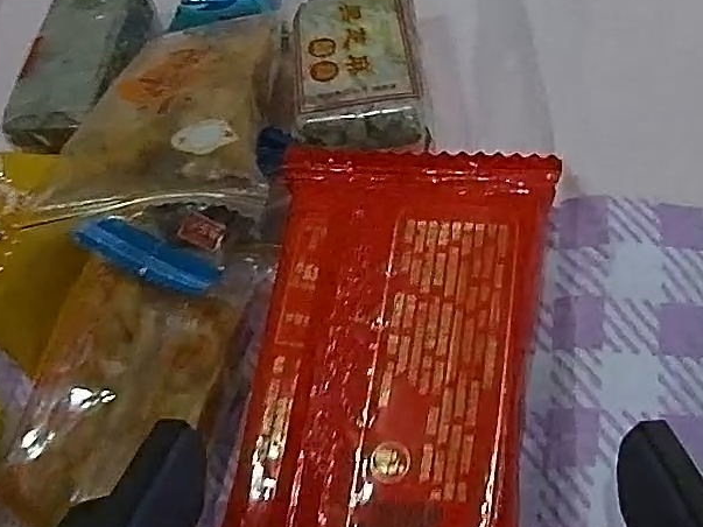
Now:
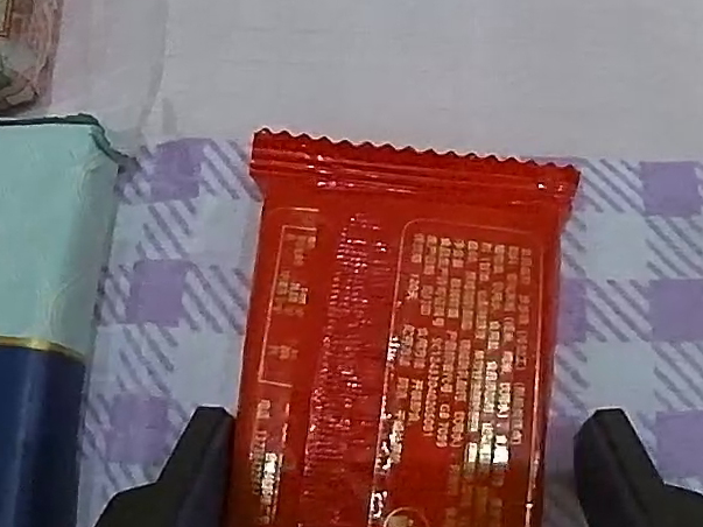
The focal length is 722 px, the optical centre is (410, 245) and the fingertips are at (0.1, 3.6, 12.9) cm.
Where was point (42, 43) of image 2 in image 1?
[431, 106]
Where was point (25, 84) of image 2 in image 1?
[425, 141]
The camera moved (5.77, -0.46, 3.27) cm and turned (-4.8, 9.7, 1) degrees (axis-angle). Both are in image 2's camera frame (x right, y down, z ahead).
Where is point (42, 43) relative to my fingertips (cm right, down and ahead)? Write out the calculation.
In image 1: (431, 106)
Lens distortion: too large to triangulate
Depth ~ 14.4 cm
Right of the camera ~ -8.4 cm
Down from the camera ~ -4.6 cm
Offset = (right, down, depth) - fingertips = (-8.4, -4.6, 14.4) - (0.1, 3.6, 12.9) = (-8.5, -8.2, 1.5) cm
If I closed now, would that point be between the fingertips? no
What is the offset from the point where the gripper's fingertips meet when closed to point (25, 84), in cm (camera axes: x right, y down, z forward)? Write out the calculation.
In image 1: (425, 141)
Lens distortion: too large to triangulate
Depth ~ 13.8 cm
Right of the camera ~ -8.4 cm
Down from the camera ~ -3.5 cm
Offset = (right, down, depth) - fingertips = (-8.4, -3.5, 13.8) - (0.1, 3.6, 12.9) = (-8.5, -7.1, 0.9) cm
If I closed now, would that point be between the fingertips? no
